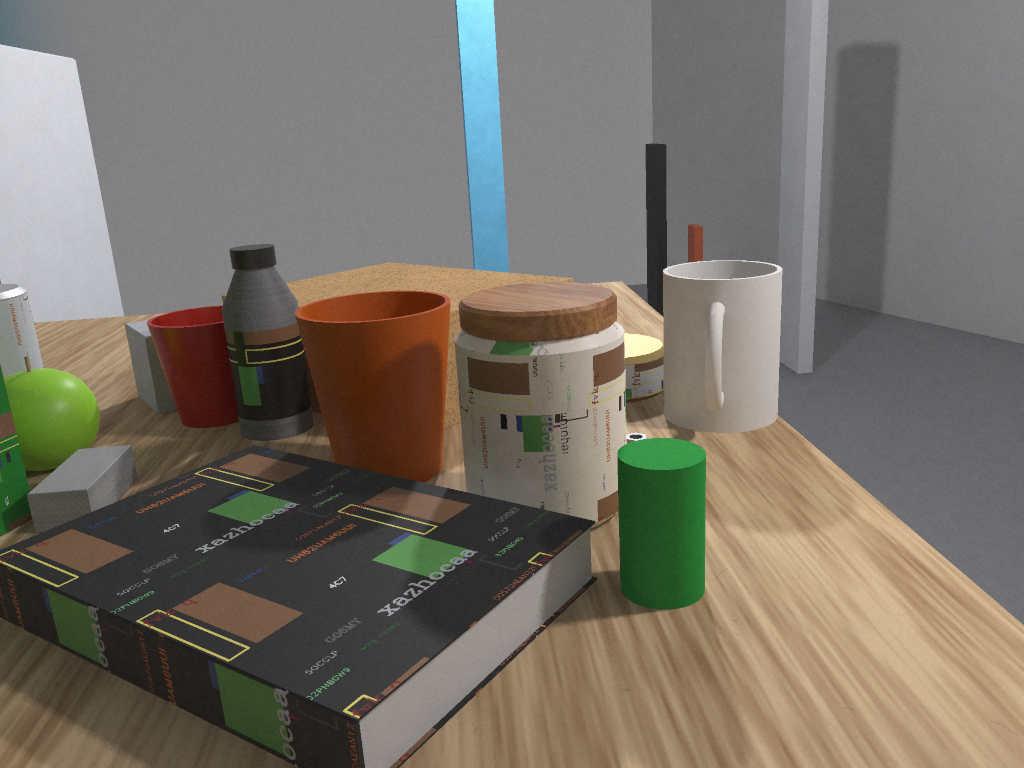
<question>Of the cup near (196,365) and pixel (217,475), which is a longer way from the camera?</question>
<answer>The cup near (196,365)</answer>
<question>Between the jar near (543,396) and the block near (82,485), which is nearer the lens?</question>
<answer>The jar</answer>
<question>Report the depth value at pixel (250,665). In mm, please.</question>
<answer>298 mm</answer>
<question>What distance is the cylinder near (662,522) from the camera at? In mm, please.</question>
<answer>359 mm</answer>
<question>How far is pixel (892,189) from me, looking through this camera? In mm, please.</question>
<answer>3932 mm</answer>
